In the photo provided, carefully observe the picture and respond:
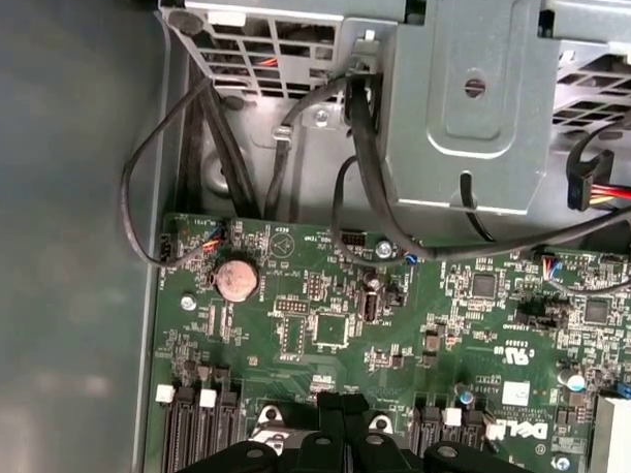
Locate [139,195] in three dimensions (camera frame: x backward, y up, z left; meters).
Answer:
(-0.180, 0.018, 0.078)

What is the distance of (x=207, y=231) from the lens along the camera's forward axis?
204mm

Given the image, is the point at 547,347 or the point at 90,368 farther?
the point at 547,347

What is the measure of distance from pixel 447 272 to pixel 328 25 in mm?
130

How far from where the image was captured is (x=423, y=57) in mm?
120

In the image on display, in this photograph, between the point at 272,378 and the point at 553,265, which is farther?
the point at 272,378

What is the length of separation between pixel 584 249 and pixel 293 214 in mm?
155

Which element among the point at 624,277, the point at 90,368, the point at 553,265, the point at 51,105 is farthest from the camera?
the point at 624,277

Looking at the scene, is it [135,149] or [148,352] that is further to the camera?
[148,352]

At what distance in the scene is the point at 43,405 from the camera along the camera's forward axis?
0.124m

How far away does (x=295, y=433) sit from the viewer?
195 mm

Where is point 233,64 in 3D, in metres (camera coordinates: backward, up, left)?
(-0.169, 0.071, 0.034)

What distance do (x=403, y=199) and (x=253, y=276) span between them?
9.9 centimetres

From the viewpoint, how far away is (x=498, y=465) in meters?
0.092

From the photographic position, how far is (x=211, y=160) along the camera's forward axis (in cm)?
21.7

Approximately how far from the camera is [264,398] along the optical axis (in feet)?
0.674

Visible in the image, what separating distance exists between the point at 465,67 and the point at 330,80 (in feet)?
0.224

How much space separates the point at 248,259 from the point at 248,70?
87 millimetres

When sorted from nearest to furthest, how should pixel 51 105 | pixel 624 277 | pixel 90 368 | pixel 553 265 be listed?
pixel 51 105 < pixel 90 368 < pixel 553 265 < pixel 624 277

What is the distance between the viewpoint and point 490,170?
0.121 meters

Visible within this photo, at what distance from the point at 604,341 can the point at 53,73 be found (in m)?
0.259

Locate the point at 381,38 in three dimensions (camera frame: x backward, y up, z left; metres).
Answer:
(-0.130, 0.063, -0.021)

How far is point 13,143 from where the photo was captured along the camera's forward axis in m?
0.103
